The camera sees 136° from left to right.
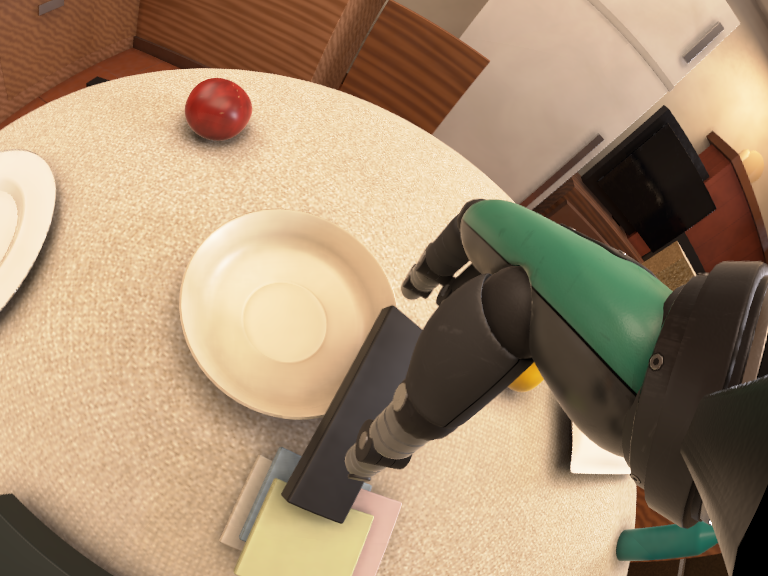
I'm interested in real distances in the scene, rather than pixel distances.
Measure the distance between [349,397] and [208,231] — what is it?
0.234 m

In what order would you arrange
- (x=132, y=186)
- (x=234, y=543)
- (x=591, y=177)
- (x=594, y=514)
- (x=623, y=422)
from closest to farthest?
1. (x=623, y=422)
2. (x=234, y=543)
3. (x=132, y=186)
4. (x=594, y=514)
5. (x=591, y=177)

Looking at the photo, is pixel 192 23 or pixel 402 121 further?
pixel 192 23

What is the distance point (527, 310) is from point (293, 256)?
0.284 metres

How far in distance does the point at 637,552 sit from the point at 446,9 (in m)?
2.556

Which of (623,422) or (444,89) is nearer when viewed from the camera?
(623,422)

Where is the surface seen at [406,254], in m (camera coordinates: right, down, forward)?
(0.030, -0.045, 0.436)

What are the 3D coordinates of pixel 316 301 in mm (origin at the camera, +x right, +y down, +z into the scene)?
(-70, 14, 333)

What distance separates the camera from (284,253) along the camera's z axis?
328 mm

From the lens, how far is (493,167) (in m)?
1.530

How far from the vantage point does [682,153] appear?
1.277 m

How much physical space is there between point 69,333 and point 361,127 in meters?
0.537

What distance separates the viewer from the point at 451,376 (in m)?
0.102

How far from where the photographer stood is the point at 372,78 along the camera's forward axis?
1020 mm

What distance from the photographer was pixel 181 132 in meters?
0.351

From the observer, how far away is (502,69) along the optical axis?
44.95 inches

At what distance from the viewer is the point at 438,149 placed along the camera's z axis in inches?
24.71

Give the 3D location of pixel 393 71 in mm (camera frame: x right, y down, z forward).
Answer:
(34, -771, 979)

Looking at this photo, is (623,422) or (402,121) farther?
(402,121)

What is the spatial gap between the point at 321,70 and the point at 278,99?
48.09 inches

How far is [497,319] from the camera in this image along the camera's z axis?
91 mm

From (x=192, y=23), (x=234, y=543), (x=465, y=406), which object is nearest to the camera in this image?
(x=465, y=406)

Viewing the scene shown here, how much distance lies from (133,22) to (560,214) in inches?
122.40
